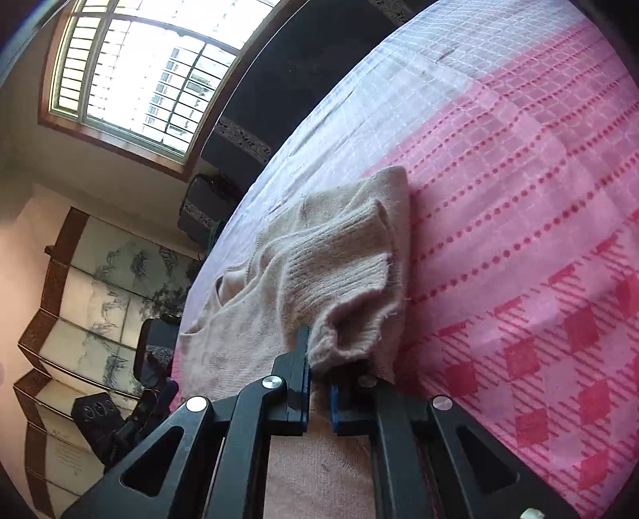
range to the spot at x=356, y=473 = 3.4in
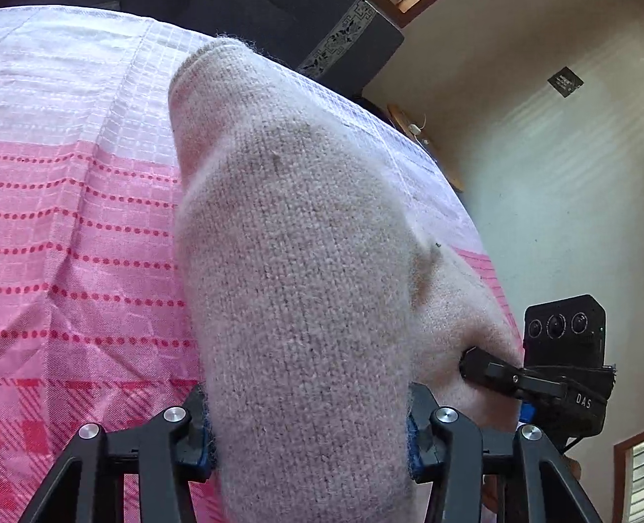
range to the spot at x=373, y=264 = 3.6in
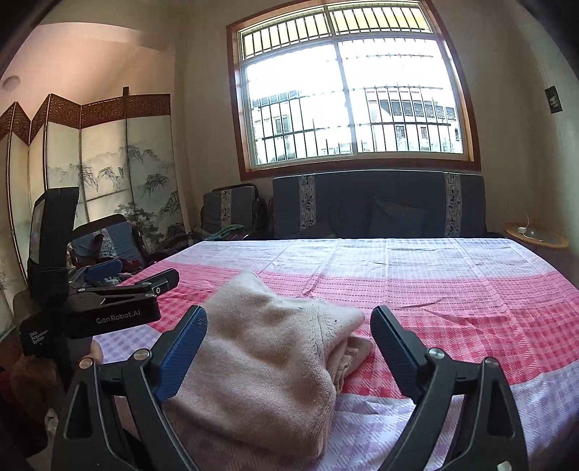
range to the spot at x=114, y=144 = 57.1in
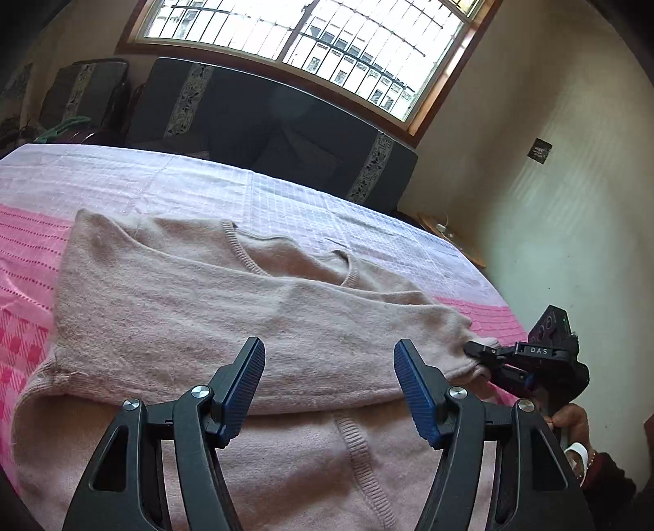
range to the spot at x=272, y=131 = 41.1in
